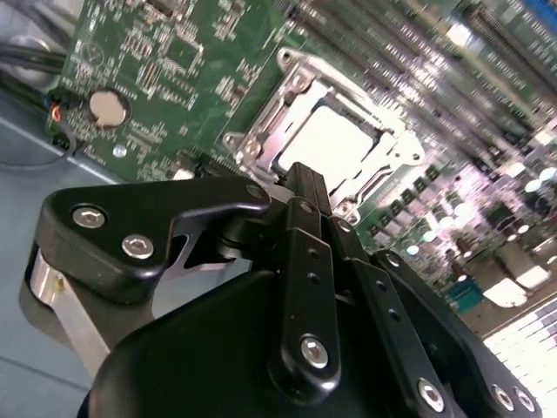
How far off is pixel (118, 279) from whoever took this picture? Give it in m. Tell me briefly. The distance between the lens and pixel (118, 279) is 0.067 m.
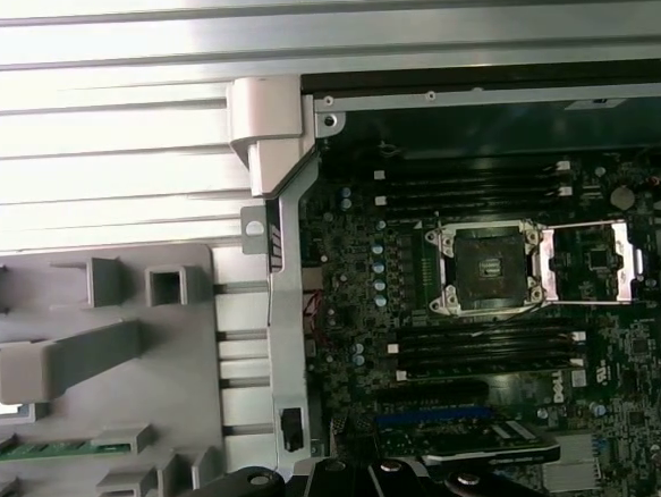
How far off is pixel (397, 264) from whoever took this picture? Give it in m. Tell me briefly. The distance between the lens and pixel (397, 264) is 0.363 m.
